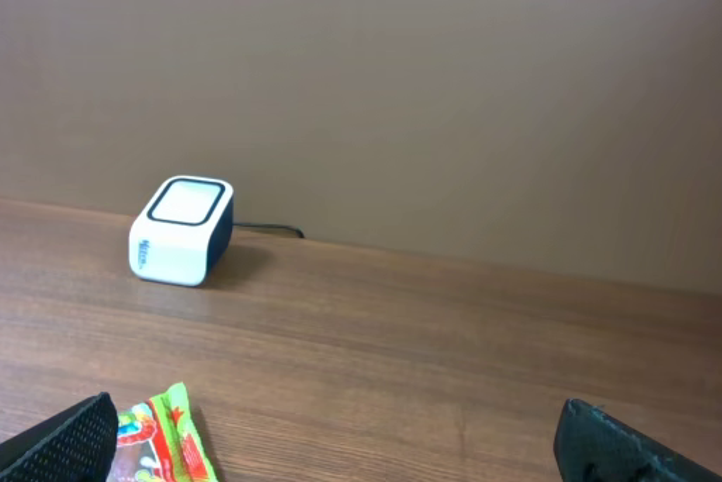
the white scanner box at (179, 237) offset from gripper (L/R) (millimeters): left 169
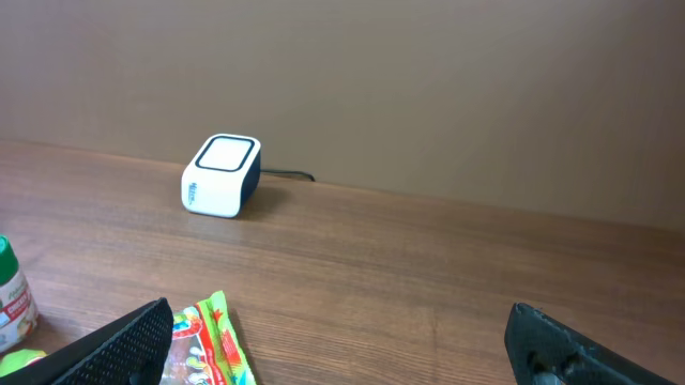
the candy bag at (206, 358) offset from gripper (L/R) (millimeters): left 100
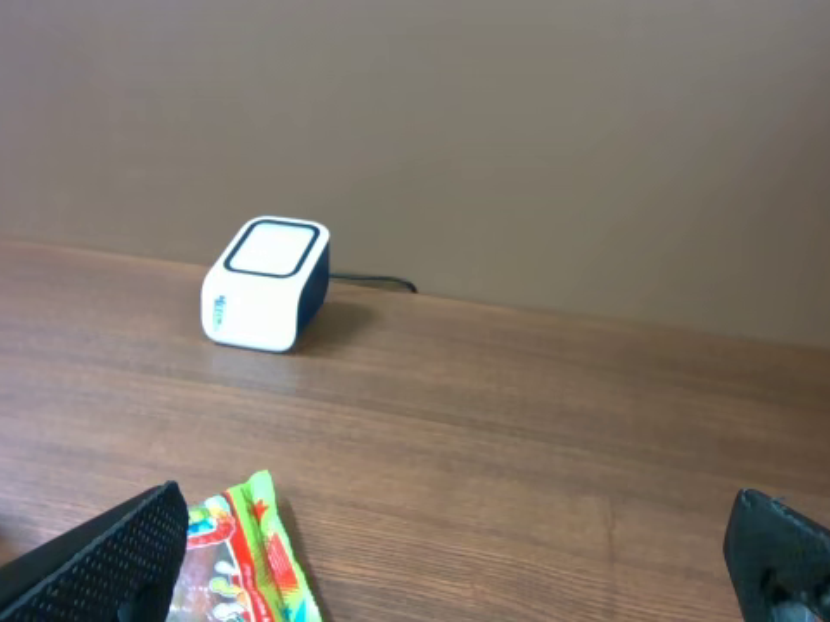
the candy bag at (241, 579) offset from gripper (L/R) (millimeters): left 100
